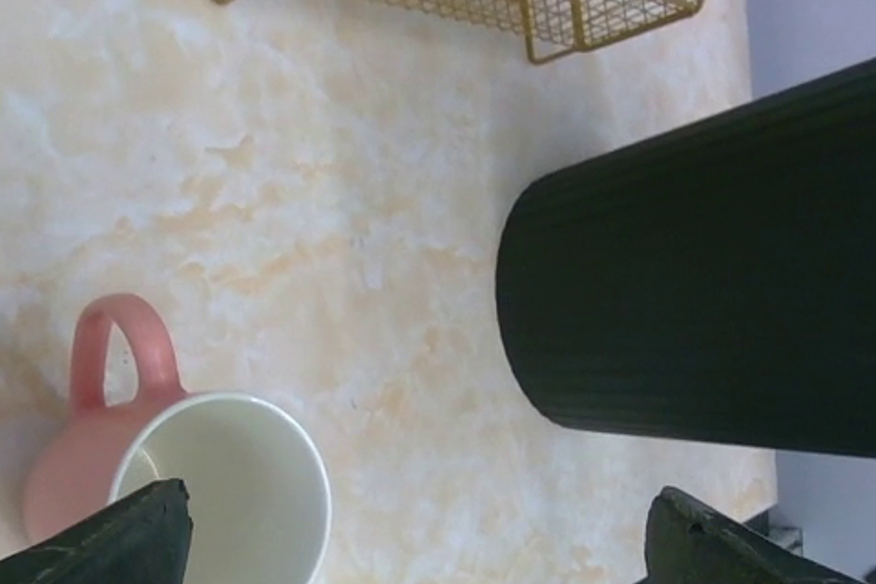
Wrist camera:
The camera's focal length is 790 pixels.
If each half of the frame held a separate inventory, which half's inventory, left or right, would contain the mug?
Left.
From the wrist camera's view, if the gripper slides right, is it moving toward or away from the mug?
Away from.
